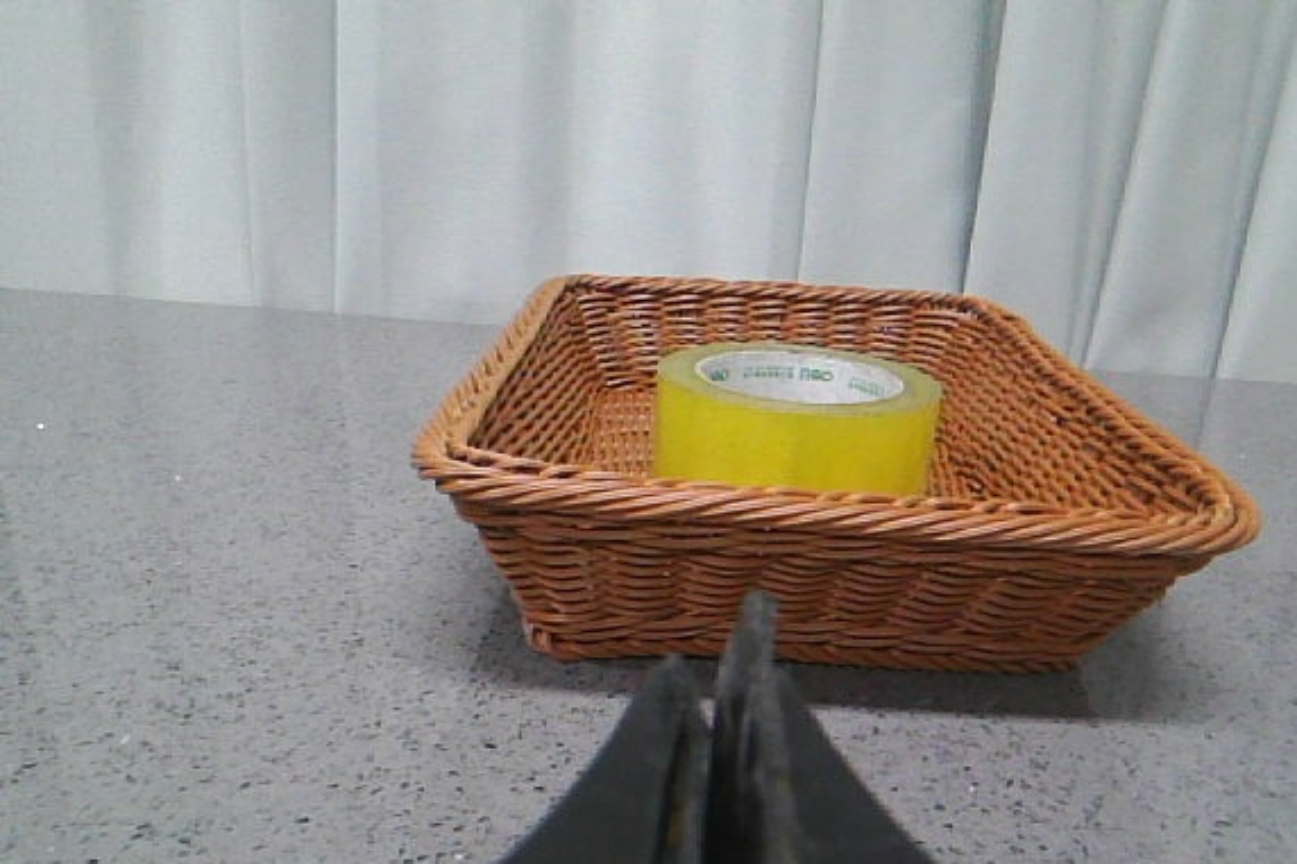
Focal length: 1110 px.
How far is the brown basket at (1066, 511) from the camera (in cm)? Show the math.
Actual span: about 23.9 cm
Opposite edges: (415, 463), (1233, 485)
Span in pixels = sqrt((1233 - 415)^2 + (485 - 463)^2) = 818 px
Depth = focal length * actual span / span in pixels = 1110 * 23.9 / 818 = 32.4 cm
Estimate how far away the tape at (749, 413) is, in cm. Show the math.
Actual span: about 10.3 cm
Opposite edges: (658, 407), (934, 424)
Span in pixels = sqrt((934 - 658)^2 + (424 - 407)^2) = 277 px
Depth = focal length * actual span / span in pixels = 1110 * 10.3 / 277 = 41.3 cm
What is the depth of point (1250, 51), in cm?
73.3
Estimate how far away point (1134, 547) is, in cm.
29.6
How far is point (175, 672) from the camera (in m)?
0.32
